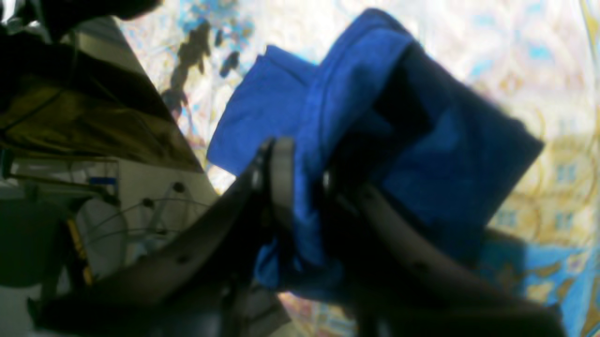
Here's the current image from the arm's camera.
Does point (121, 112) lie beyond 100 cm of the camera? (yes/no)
No.
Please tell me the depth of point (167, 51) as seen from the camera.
About 40 cm.
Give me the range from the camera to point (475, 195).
About 16 cm.
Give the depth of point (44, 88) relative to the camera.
About 64 cm.
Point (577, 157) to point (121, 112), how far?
About 93 cm.
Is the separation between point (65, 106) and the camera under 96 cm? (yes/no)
Yes.
